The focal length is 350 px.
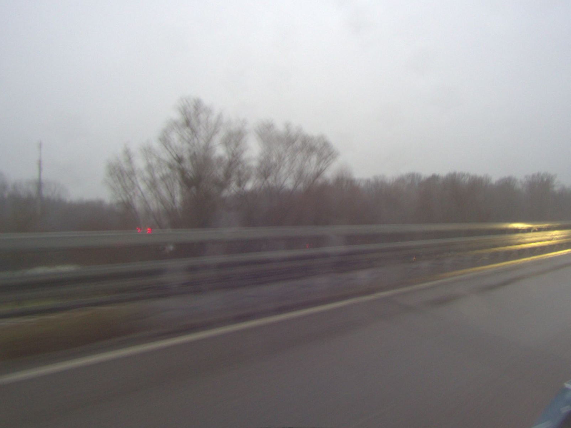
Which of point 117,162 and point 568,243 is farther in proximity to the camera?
point 117,162

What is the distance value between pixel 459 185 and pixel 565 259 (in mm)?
17137

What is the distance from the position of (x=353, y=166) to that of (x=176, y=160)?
22.4m

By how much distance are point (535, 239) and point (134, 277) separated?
124 feet

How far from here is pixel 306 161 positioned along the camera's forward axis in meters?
47.1

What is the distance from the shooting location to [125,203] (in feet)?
185

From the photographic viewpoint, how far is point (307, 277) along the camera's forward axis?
25531mm

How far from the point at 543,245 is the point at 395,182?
21.1 metres

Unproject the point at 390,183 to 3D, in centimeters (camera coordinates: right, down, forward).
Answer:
(1120, -314, 3736)

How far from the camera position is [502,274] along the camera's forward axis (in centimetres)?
876

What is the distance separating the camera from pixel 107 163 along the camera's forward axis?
2150 inches

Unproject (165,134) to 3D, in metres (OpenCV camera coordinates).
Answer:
(-14.16, -9.07, 41.99)

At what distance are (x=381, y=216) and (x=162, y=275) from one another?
23188 millimetres

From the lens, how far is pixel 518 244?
44.7ft

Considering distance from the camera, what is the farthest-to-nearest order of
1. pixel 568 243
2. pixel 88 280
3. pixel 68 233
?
pixel 88 280 > pixel 568 243 > pixel 68 233

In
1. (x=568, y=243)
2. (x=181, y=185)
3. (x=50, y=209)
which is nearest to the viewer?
(x=568, y=243)

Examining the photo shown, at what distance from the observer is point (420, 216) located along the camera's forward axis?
97.9ft

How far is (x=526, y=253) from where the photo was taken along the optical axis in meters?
13.2

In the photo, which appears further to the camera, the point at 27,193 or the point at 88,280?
the point at 88,280

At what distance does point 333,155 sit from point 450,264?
31026mm

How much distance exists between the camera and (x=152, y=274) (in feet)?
125

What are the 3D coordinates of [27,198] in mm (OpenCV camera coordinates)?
(-20304, -1203, 28276)

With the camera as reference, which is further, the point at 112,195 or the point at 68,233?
the point at 112,195
